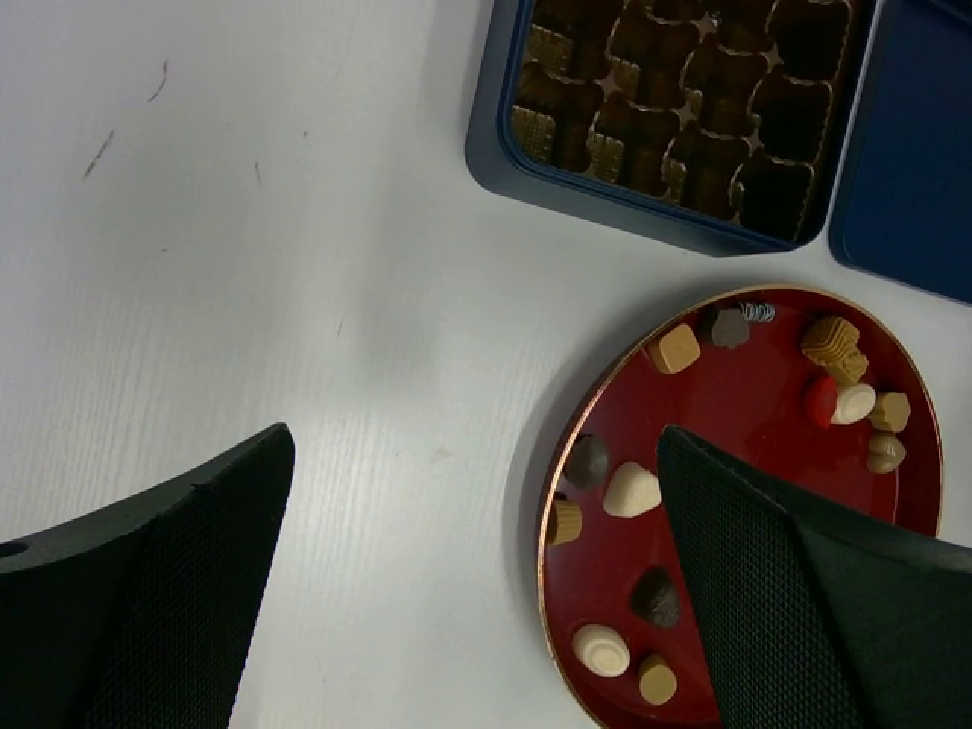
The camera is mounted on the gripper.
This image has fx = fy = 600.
In image terms, is the lid left of the end effector? Return a boolean. Answer: false
I need to center on the plate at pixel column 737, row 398. Shift left or right? Answer: right
What's the approach distance from the fingertips to the lid? (in centimetres) Digits only. Answer: 25.0
How much approach distance remains between the fingertips and the plate? (in centimetres) Digits only. Answer: 14.0
